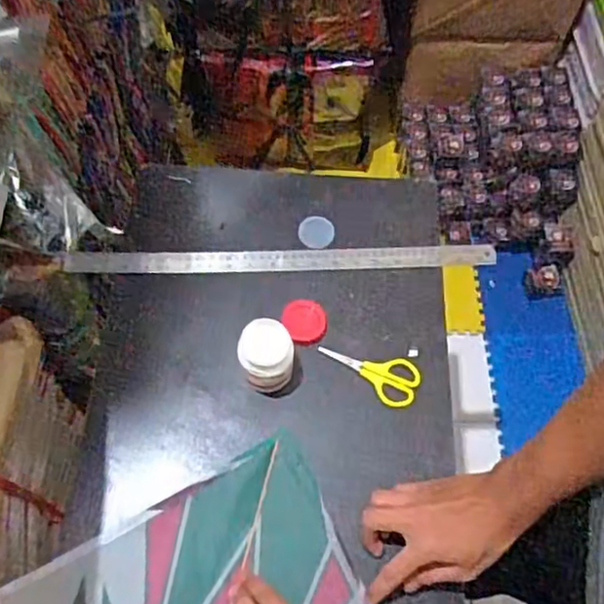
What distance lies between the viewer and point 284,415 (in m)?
0.69

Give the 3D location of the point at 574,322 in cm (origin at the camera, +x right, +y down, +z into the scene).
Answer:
(63.1, 4.6, 151.6)

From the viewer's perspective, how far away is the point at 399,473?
673mm

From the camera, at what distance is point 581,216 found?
1.47 m

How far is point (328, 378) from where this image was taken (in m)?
0.72

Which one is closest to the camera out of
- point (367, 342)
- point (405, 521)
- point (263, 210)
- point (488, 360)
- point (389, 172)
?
point (405, 521)

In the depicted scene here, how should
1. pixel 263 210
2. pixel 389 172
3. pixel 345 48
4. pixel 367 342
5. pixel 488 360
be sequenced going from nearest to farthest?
pixel 367 342
pixel 263 210
pixel 345 48
pixel 488 360
pixel 389 172

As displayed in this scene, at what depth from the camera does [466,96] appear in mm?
1573

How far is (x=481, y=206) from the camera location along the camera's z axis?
154.2cm

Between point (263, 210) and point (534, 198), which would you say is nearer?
point (263, 210)

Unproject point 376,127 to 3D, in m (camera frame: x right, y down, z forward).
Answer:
(0.190, -0.447, 1.613)

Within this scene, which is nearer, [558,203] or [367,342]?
[367,342]

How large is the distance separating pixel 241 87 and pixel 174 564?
1101mm

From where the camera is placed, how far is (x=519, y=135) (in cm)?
146.2

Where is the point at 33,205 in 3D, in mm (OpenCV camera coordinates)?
(-316, -113, 730)

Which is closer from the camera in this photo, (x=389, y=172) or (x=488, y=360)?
(x=488, y=360)

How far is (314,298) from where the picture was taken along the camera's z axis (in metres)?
0.76

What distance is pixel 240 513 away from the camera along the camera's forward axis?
2.164 feet

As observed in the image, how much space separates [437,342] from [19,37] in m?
0.53

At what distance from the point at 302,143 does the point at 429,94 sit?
33.6cm

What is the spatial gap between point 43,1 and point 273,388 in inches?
22.04

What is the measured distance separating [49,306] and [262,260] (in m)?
0.31

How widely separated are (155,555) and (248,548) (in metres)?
0.09
